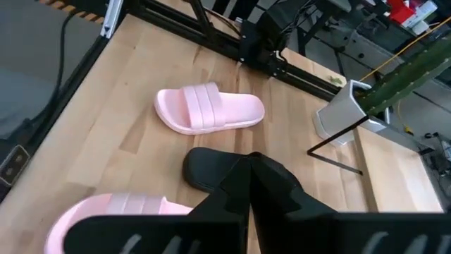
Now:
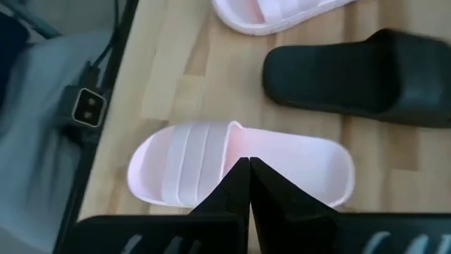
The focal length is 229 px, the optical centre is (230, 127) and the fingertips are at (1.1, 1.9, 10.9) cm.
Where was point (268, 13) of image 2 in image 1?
[194, 123]
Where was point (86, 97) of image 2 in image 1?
[17, 154]
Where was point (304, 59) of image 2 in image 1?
[213, 159]
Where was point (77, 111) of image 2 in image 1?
[5, 168]
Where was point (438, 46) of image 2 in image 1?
[281, 166]
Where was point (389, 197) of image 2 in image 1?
out of view
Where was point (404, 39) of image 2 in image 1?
[266, 160]
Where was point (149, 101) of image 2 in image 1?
[79, 166]
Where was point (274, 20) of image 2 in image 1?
[196, 128]
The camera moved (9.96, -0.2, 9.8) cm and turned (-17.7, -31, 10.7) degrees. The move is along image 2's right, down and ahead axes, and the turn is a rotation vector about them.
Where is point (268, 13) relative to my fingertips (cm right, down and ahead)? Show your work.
Match in image 1: (194, 123)
Lens distortion: small
Without the rotation = (194, 123) rotated by (17.7, 31, -10.7) degrees = (317, 40)
Disparity in x = 317 - 268 = 49 px
Pixels from centre = 317 - 230 = 87 px
Depth = (focal length * move right - pixels from centre * move ahead) / disparity = (229 * 9.96 - 87 * 9.8) / 49 = (2280.84 - 852.6) / 49 = 1428.24 / 49 = 29.1 cm
Right of the camera = (x - centre x) * depth / focal length = (268 - 230) * 29.1 / 229 = 4.8 cm
Down from the camera = (y - centre y) * depth / focal length = (13 - 127) * 29.1 / 229 = -14.5 cm
Offset = (right, down, depth) - fingertips = (4.8, -14.5, 29.1) - (1.1, 1.9, 10.9) = (3.7, -16.4, 18.2) cm
Between the fingers? no
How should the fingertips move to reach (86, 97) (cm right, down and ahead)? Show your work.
Match in image 1: (17, 154)
Lens distortion: small
Without the rotation = (17, 154) rotated by (17.7, 31, -10.7) degrees = (182, 103)
Disparity in x = 182 - 86 = 96 px
Pixels from centre = 182 - 230 = -48 px
Depth = (focal length * move right - pixels from centre * move ahead) / disparity = (229 * 9.96 - (-48) * 9.8) / 96 = (2280.84 - (-470.4)) / 96 = 2751.24 / 96 = 28.7 cm
Right of the camera: about -18.3 cm
Down from the camera: about -3.8 cm
Offset = (right, down, depth) - fingertips = (-18.3, -3.8, 28.7) - (1.1, 1.9, 10.9) = (-19.4, -5.7, 17.8) cm
Between the fingers? no
